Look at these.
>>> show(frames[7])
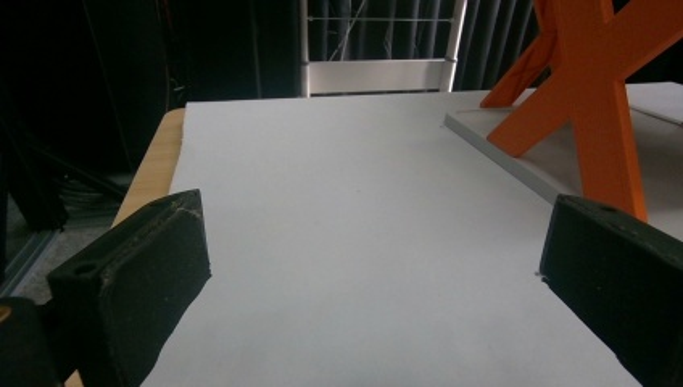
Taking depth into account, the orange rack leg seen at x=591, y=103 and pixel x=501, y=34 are 2.153 m apart.
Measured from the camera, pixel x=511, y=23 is 1.984 m away.
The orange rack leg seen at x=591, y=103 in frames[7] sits 0.205 m from the camera.
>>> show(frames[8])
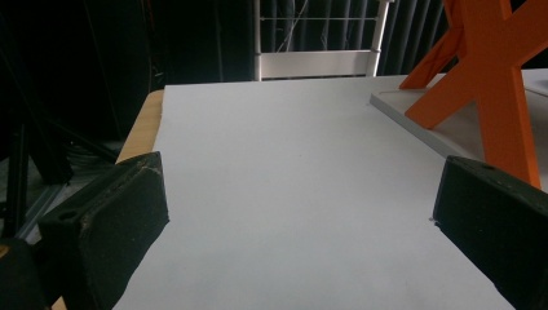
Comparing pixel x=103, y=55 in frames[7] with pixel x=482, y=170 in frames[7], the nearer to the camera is pixel x=482, y=170 in frames[7].
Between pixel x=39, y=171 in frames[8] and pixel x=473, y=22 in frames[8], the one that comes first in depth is pixel x=473, y=22 in frames[8].
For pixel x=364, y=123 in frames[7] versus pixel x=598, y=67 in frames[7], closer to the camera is pixel x=598, y=67 in frames[7].
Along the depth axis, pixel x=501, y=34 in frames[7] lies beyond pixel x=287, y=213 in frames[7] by 1.786 m.
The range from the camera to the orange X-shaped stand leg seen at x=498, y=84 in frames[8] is 0.197 m.
